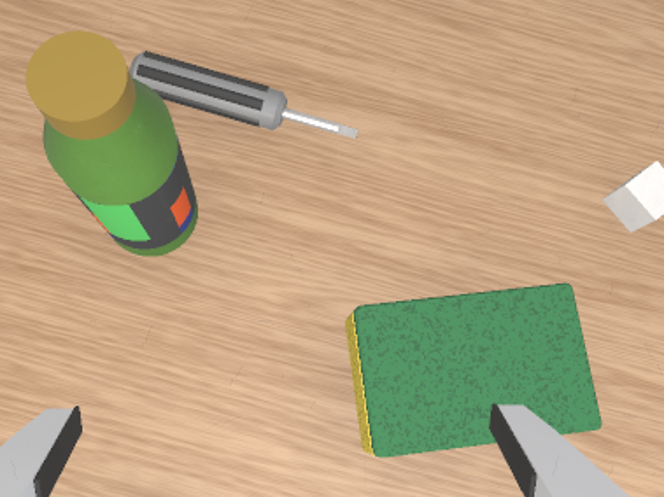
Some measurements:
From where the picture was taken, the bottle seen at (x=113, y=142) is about 0.21 meters away.
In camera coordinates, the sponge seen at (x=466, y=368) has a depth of 0.28 meters.
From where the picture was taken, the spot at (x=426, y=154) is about 0.34 meters away.
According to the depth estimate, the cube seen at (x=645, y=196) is 0.33 meters from the camera.
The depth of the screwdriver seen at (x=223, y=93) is 0.32 meters.
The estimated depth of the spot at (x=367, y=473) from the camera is 0.30 meters.
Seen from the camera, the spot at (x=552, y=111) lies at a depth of 0.36 meters.
